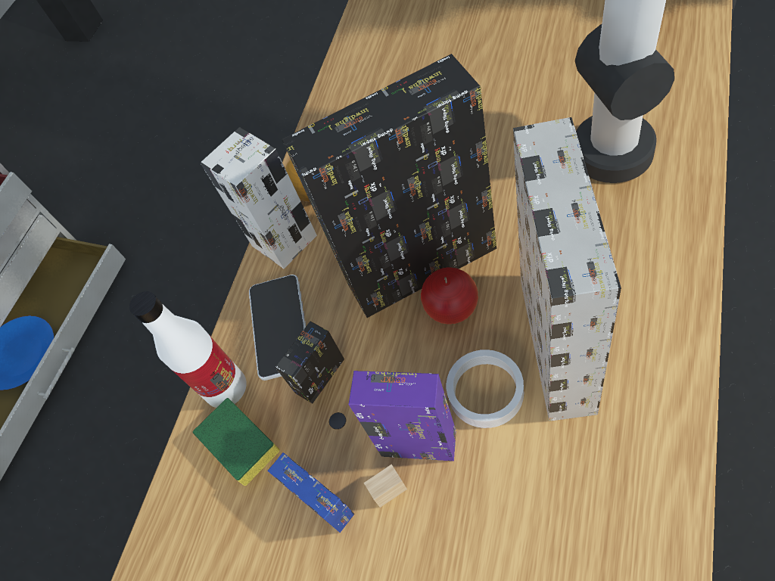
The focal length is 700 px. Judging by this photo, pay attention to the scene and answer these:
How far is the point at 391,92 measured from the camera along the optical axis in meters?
0.738

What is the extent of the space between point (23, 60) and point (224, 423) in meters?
2.567

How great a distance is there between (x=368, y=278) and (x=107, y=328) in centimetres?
143.5

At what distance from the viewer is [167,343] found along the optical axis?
31.12 inches

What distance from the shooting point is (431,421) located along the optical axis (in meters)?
0.723

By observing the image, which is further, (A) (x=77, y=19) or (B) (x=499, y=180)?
(A) (x=77, y=19)

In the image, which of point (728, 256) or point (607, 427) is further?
point (728, 256)

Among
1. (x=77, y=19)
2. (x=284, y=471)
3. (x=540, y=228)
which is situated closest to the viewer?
(x=540, y=228)

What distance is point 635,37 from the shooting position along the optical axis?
0.803 meters

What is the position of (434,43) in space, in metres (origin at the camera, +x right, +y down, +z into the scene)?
(0.080, -0.426, 1.210)

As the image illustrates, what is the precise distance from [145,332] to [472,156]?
1498mm

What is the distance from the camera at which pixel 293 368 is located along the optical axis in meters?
0.843

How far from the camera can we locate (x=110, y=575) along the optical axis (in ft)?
5.551

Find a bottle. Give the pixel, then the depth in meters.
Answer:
(190, 352), 0.807 meters

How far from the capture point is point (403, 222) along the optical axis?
0.832m

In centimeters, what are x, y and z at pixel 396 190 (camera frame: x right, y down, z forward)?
(1.1, -11.2, 78.3)

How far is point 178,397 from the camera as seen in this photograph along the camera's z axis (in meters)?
1.906

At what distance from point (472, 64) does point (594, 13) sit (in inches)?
8.74
